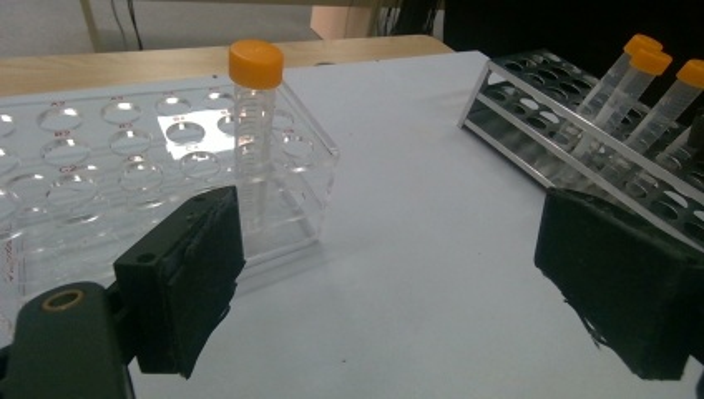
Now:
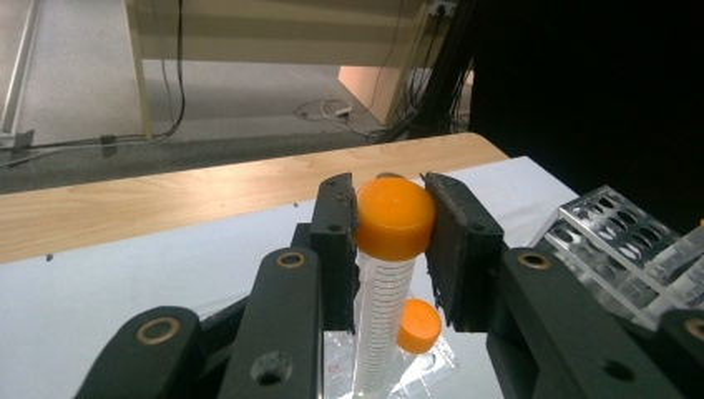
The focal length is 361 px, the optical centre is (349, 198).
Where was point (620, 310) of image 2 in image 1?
[549, 161]
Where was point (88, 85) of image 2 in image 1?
[39, 37]
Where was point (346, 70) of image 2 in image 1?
[317, 16]
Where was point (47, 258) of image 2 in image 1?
out of view
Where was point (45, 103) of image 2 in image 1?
out of view
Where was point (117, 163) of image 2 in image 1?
hidden
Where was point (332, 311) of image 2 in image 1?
on the gripper
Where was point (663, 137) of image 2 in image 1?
hidden
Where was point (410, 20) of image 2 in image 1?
out of view
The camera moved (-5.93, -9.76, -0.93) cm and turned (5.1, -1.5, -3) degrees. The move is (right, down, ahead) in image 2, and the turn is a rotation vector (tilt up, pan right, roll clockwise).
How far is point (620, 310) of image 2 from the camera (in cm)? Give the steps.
Match in image 1: (549, 161)
Lens distortion: small
Corrected for the turn = (549, 161) rotated by (-5.1, 1.5, 3) degrees = (562, 204)
Disparity in y = 204 - 310 = -106 px
Pixels from centre = 204 - 198 = 6 px
Depth = (focal length * move down - pixels from centre * move ahead) / disparity = (361 * (-9.76) - 6 * (-0.93)) / (-106) = (-3523.36 - (-5.58)) / (-106) = -3517.78 / (-106) = 33.2 cm
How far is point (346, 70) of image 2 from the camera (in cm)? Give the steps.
Match in image 1: (317, 16)
Lens distortion: small
Corrected for the turn = (317, 16) rotated by (-5.1, 1.5, 3) degrees = (336, 54)
Disparity in y = 54 - 70 = -16 px
Pixels from centre = 54 - 198 = -144 px
Depth = (focal length * move down - pixels from centre * move ahead) / disparity = (361 * (-9.76) - (-144) * (-0.93)) / (-16) = (-3523.36 - 133.92) / (-16) = -3657.28 / (-16) = 228.6 cm
